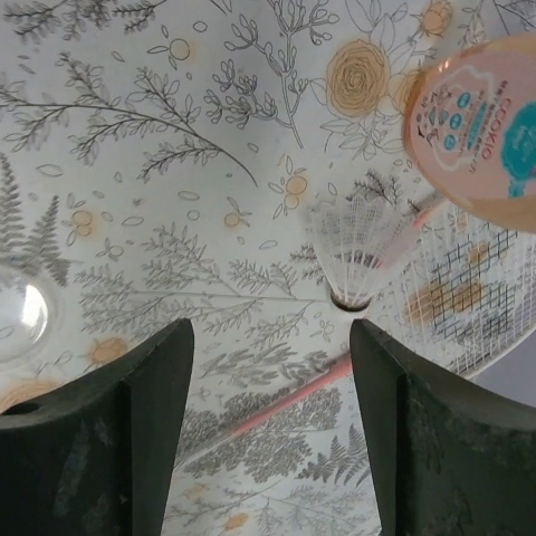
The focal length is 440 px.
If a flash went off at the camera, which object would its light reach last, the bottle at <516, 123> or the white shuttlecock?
The white shuttlecock
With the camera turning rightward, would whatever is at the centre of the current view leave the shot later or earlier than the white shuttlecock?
Earlier
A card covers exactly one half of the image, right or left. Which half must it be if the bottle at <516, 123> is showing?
Left
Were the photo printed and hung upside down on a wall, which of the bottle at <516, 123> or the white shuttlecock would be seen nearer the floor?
The bottle
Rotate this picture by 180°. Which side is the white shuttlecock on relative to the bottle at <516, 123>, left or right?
Right
